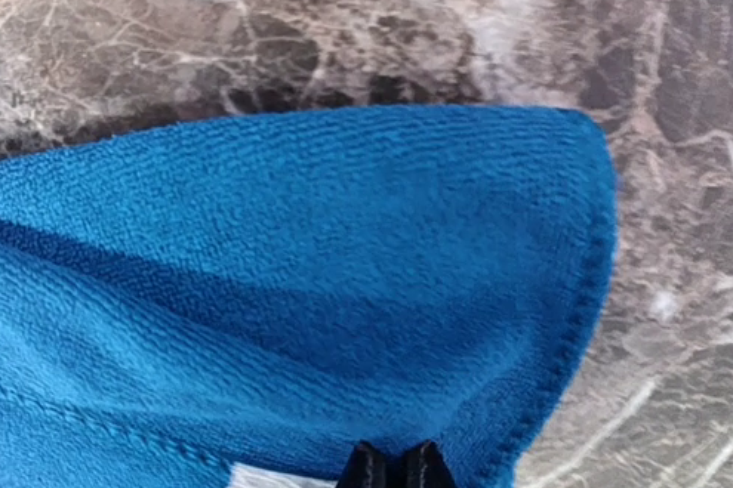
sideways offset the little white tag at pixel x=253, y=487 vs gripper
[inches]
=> 1.1in to the left
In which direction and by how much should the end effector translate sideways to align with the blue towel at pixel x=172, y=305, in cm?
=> 3.8cm to the left
